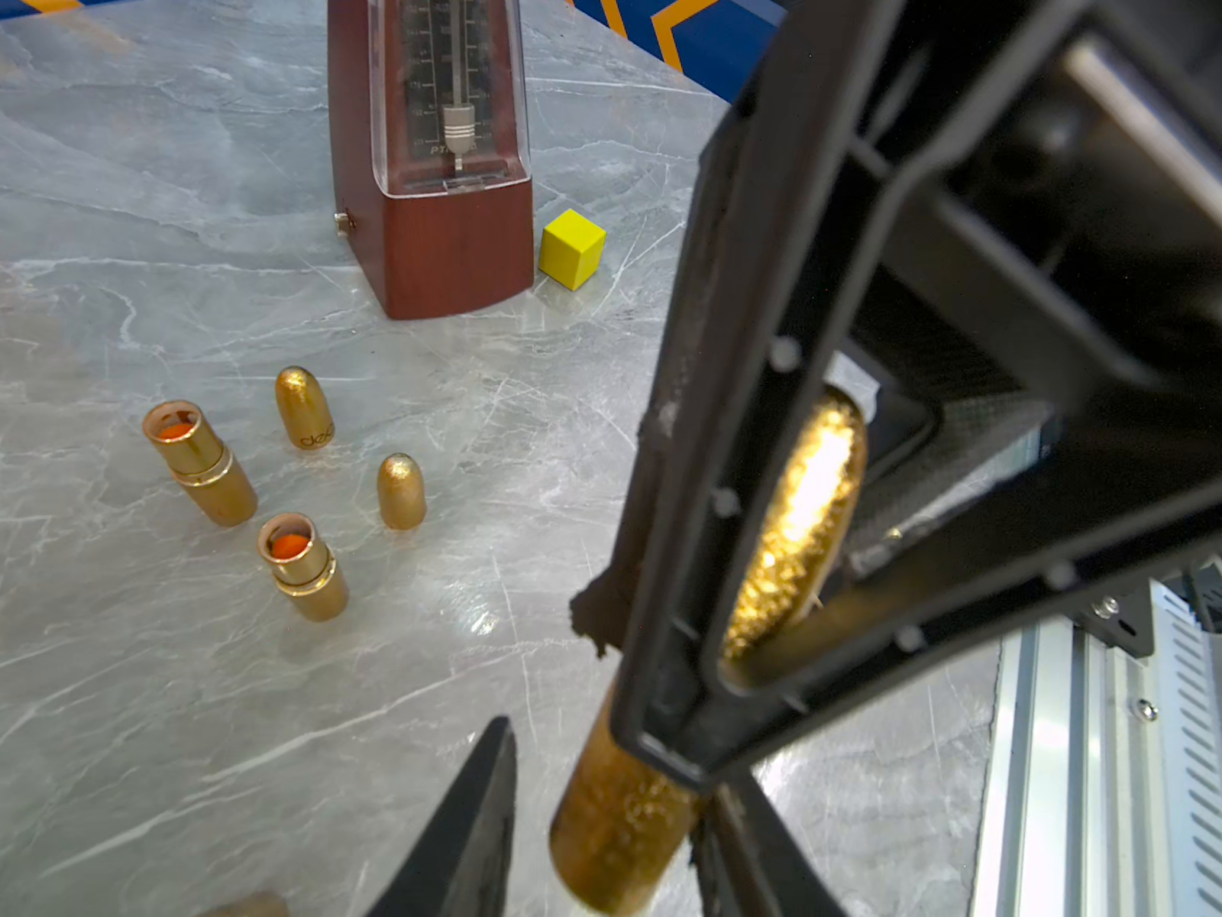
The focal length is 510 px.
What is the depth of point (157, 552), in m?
0.20
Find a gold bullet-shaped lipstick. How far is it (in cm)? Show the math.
Pixel: (206, 469)
Edge pixels: (158, 406), (245, 520)
Apparent size = sqrt((245 - 158)^2 + (520 - 406)^2) = 143 px
Actual size ≈ 5.6 cm
Depth = focal length * actual size / apparent size = 510 * 5.6 / 143 = 20.0 cm
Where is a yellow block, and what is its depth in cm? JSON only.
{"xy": [573, 237], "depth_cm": 31.7}
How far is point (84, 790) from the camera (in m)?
0.16
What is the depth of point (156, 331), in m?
0.25
